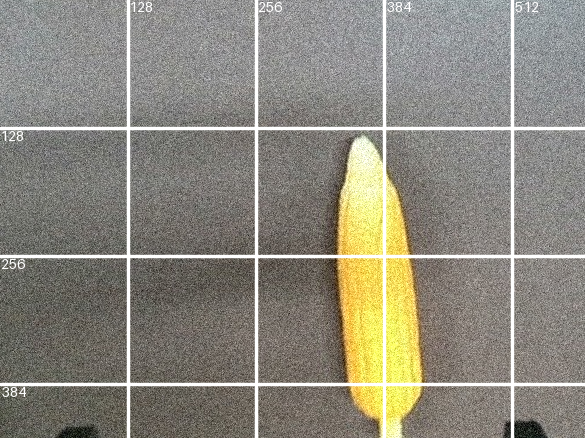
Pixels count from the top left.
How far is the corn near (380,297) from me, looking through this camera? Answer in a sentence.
It's roughly 16.8 in from the lens.
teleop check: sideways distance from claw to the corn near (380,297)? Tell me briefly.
Estimate: 1.3 in right.
